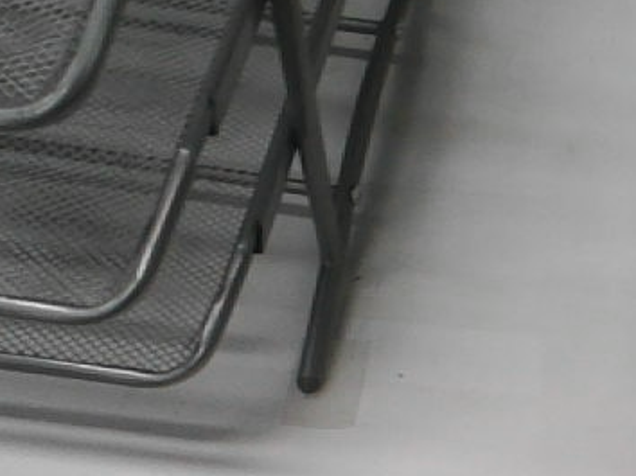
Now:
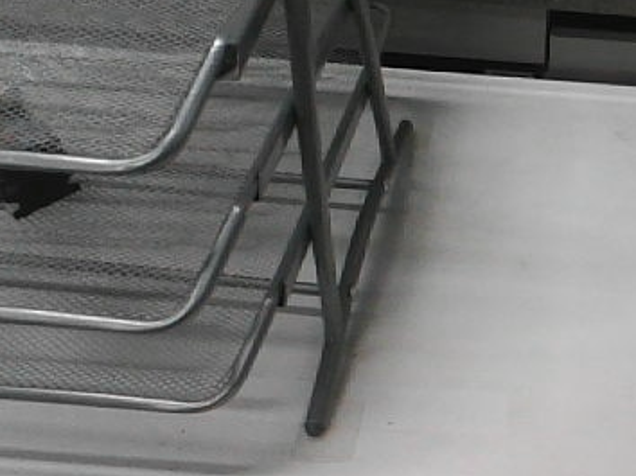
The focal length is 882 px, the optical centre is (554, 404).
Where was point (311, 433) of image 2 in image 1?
[305, 389]
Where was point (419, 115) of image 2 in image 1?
out of view
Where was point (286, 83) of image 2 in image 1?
out of view
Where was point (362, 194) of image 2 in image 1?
[368, 40]
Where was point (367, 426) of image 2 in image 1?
[373, 379]
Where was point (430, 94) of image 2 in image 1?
out of view
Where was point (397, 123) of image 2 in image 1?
out of view
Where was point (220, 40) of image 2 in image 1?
out of view
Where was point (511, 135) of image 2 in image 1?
out of view
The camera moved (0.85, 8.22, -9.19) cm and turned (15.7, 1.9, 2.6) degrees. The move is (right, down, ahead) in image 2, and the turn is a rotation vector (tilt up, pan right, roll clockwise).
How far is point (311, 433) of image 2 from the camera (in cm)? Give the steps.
Match in image 1: (305, 389)
Lens distortion: small
With the camera's turn undone = (305, 389) rotated by (-15.7, -1.9, -2.6) degrees = (269, 650)
Parallax in y = 650 - 433 = 217 px
Pixels from centre = 650 - 404 = 246 px
Depth = (focal length * move down - pixels from centre * move ahead) / parallax = (882 * 8.22 - 246 * (-9.19)) / 217 = (7250.04 - (-2260.74)) / 217 = 9510.78 / 217 = 43.8 cm
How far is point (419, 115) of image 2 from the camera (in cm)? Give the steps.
Match in image 1: out of view, so can't triangulate
Depth by eye: about 63.2 cm
